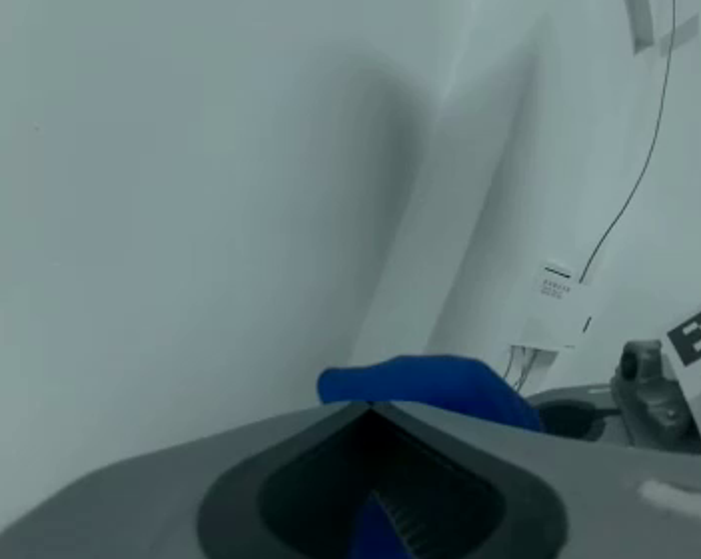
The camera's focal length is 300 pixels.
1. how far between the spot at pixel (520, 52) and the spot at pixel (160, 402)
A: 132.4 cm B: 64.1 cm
B
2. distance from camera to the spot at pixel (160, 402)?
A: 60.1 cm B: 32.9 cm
B
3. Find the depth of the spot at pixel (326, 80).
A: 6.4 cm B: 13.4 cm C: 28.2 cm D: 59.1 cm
C
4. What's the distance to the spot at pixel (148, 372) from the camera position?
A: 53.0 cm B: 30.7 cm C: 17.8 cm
B
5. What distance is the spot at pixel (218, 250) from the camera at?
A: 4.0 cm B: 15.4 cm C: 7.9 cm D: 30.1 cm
D
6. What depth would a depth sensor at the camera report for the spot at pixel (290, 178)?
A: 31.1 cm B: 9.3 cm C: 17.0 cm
A
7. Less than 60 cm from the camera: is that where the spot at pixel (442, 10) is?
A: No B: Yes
B
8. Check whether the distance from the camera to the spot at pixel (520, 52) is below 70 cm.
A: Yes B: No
A
